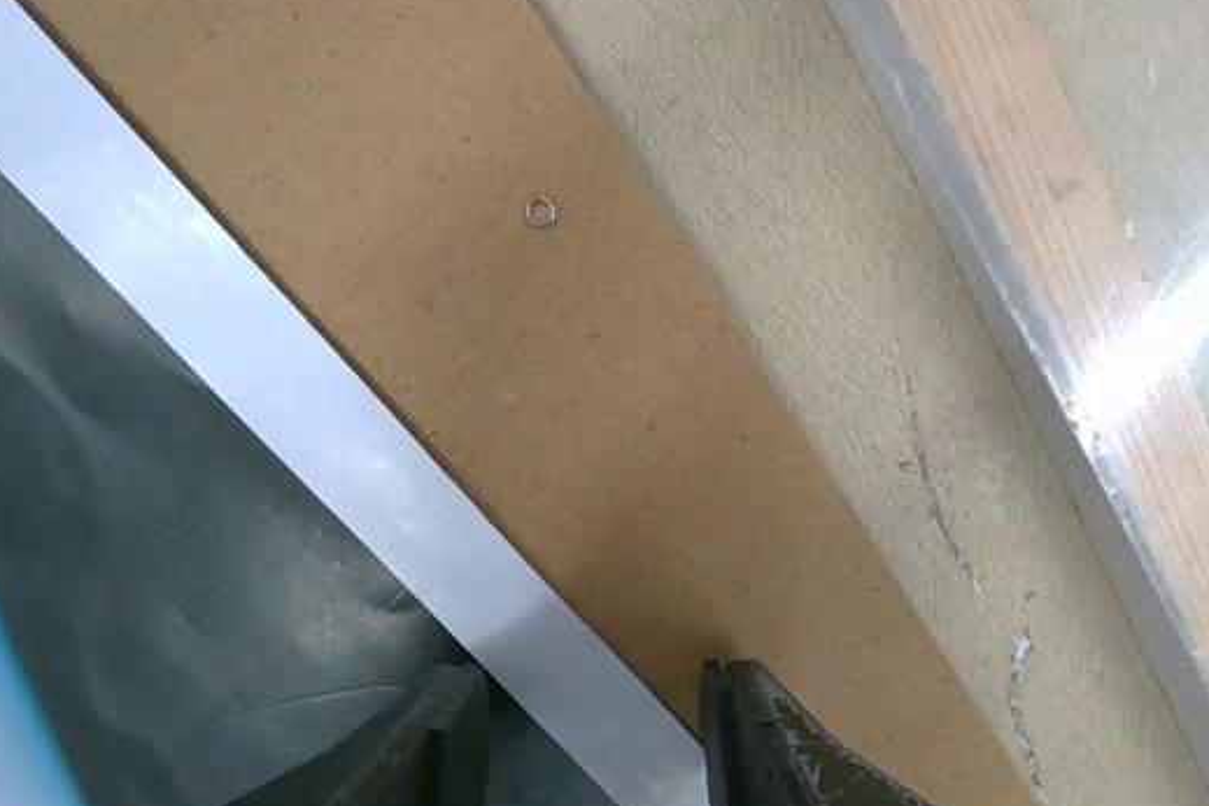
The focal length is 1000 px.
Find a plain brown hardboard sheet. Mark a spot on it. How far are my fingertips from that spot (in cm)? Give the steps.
Where the fingertips would meet: pixel (600, 684), depth ~ 14.8 cm
Plain brown hardboard sheet: pixel (338, 75), depth ~ 12.8 cm
Forward = object depth - fingertip depth = 12.8 - 14.8 = -2.0 cm
Right of the fingertips ~ -3.3 cm
Down from the fingertips ~ -8.1 cm
Distance = sqrt(forward**2 + right**2 + down**2) = sqrt((-2.0)**2 + (-3.3)**2 + (-8.1)**2) = 9.0 cm
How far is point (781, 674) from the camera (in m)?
0.154
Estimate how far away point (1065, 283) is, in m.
0.143
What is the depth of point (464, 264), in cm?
13.5
